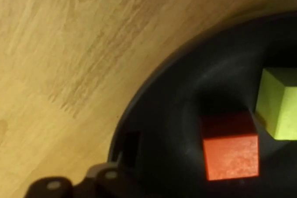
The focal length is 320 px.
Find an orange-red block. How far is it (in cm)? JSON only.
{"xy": [232, 158], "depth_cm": 18.7}
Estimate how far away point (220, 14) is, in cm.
18.2
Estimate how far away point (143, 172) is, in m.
0.20
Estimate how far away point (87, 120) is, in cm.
21.7
